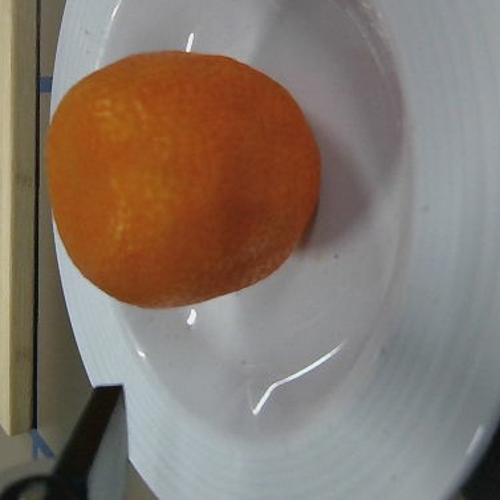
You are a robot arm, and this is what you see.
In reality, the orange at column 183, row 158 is 0.074 m wide.
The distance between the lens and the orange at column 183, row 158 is 0.142 m.
